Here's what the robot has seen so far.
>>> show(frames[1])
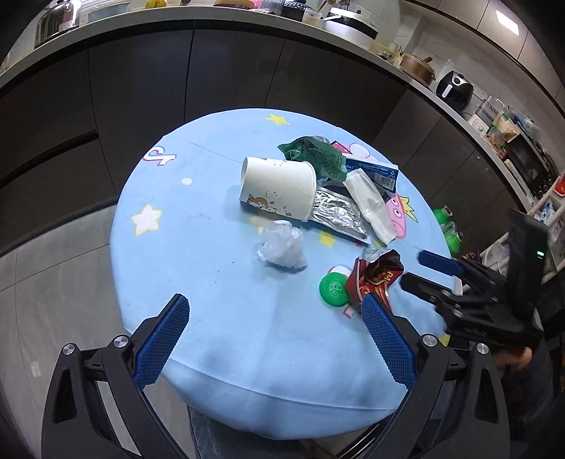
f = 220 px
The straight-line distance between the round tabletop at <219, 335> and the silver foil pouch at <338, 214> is 20.7 cm.
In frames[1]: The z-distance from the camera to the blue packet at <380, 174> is 28.0 cm.
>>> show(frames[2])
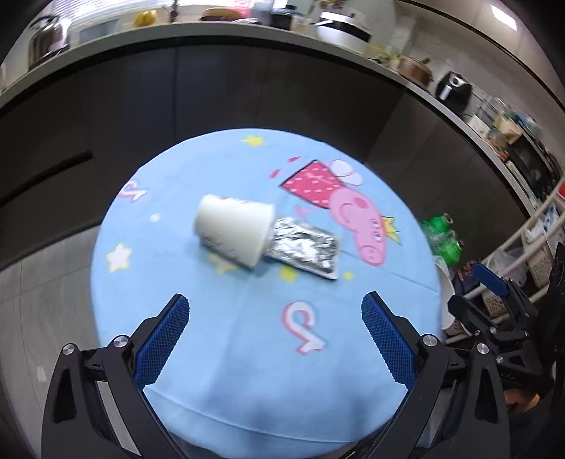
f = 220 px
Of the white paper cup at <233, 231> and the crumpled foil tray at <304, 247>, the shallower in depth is the white paper cup.
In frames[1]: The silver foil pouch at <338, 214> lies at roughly 27.9 cm from the camera.
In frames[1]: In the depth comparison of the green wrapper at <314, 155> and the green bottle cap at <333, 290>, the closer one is the green bottle cap.
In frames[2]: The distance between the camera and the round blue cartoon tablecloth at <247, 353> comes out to 19.6 cm.
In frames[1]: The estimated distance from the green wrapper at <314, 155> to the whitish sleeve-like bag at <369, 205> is 10.4 cm.
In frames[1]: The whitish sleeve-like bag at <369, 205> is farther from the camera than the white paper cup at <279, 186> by 6.1 cm.
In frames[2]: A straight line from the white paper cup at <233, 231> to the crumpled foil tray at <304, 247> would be 9.5 cm long.
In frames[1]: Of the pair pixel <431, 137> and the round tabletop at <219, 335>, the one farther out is pixel <431, 137>.
